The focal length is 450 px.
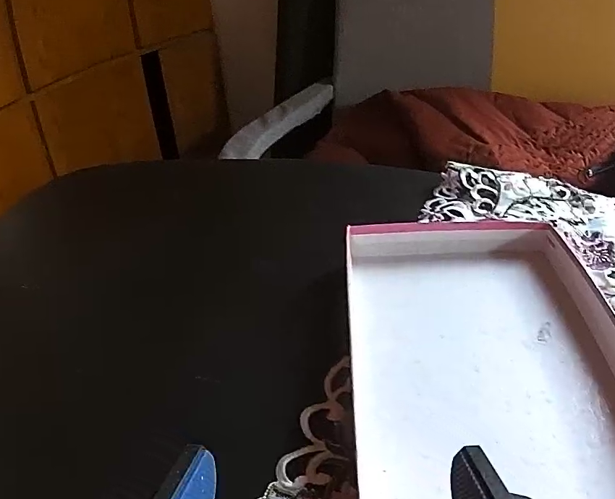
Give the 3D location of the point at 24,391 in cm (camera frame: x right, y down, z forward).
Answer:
(-24.0, 10.6, 30.4)

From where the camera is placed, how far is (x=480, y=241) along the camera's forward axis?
1.232ft

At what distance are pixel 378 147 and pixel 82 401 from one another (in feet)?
2.30

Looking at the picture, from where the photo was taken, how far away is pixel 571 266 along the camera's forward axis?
1.059 feet

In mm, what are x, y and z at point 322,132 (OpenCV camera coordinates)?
(34, -295, 1093)

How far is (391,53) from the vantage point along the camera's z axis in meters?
0.99

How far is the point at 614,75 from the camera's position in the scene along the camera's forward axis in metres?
0.77

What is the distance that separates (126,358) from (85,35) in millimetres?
928

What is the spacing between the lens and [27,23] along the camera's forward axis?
0.73 meters

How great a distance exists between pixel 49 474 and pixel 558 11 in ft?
3.79

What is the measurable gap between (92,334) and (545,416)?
0.36 m

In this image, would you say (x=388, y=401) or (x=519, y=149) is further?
(x=519, y=149)

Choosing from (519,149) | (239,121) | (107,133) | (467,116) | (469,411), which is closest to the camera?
(469,411)

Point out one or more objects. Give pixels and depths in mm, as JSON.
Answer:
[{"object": "dark bench", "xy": [111, 290], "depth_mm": 408}, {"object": "shallow pink-rimmed white cardboard box", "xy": [493, 406], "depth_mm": 245}]

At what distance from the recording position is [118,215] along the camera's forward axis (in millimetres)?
551

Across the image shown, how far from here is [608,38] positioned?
0.75m

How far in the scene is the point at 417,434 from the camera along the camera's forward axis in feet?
0.77

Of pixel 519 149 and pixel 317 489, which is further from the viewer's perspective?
pixel 519 149
